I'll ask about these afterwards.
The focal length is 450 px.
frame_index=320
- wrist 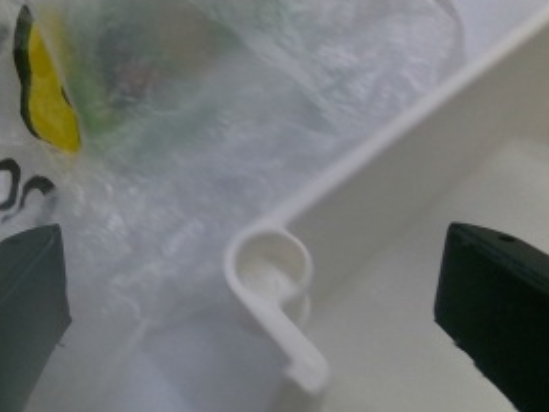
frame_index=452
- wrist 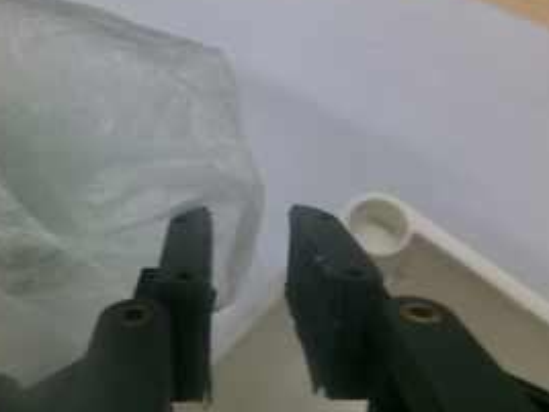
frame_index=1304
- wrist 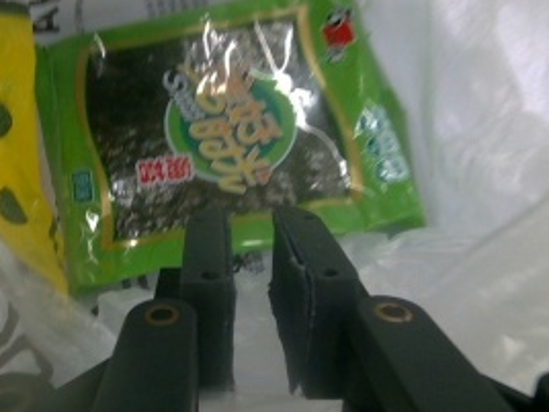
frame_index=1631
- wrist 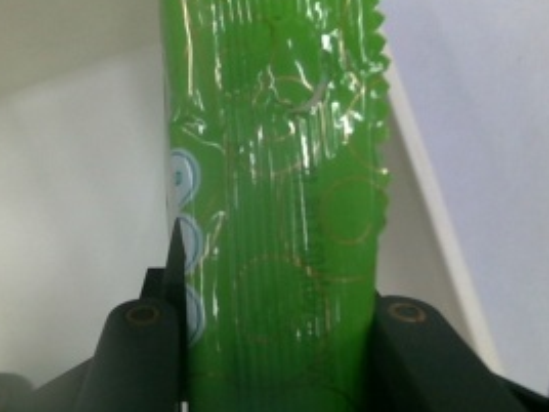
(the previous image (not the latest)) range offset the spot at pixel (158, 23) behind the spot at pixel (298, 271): 9.3 centimetres
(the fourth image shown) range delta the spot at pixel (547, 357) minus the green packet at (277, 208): 13.9 centimetres
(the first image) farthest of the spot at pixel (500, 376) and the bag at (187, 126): The bag at (187, 126)
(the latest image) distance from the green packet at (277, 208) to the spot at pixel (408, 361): 2.9 centimetres
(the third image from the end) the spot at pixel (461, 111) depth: 24.4 centimetres
